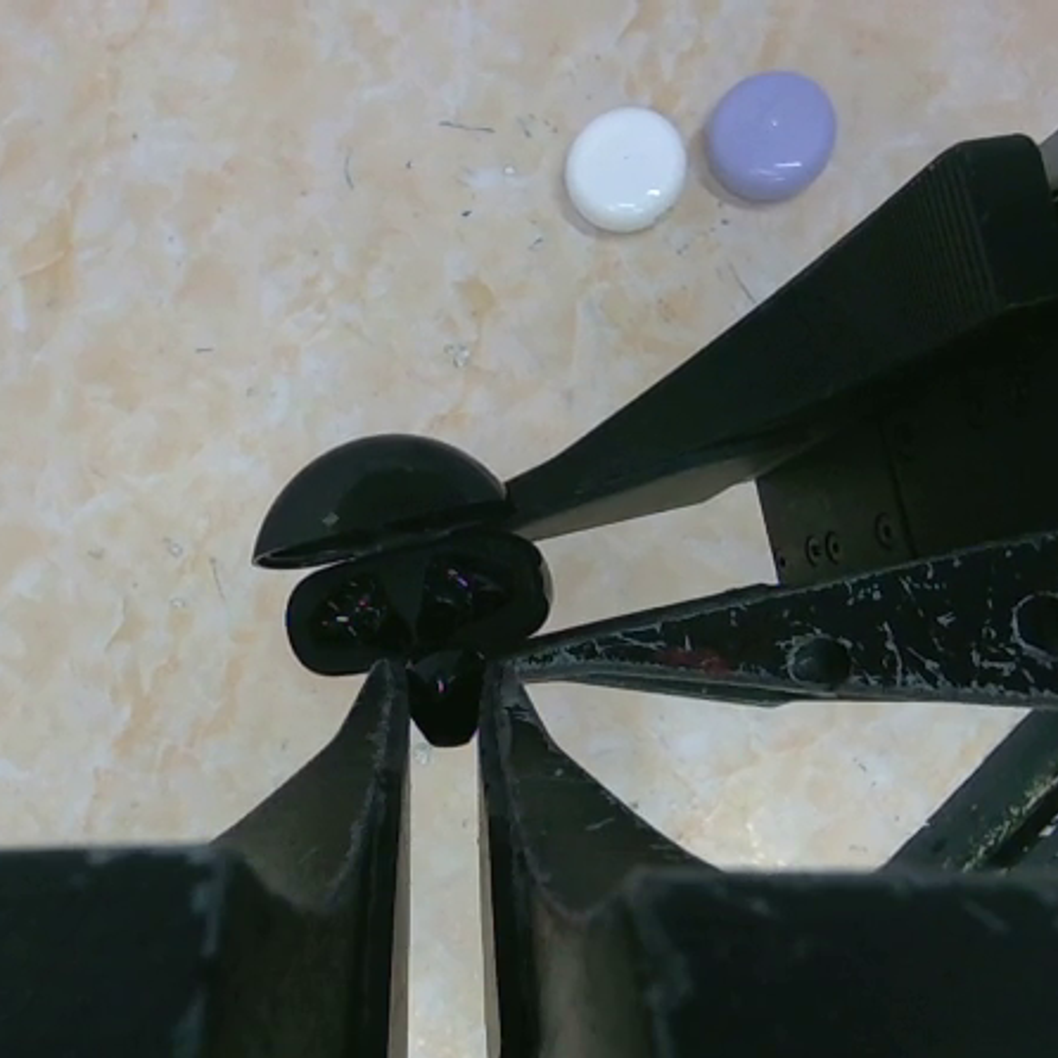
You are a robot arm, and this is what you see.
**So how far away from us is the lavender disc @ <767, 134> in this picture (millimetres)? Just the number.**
361

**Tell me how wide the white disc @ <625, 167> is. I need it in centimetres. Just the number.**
5.0

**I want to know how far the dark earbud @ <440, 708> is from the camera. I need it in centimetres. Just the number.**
14.8

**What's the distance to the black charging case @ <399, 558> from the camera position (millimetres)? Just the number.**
163

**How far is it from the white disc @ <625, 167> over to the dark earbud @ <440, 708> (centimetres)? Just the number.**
30.0

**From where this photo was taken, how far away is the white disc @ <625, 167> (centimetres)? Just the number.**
37.3

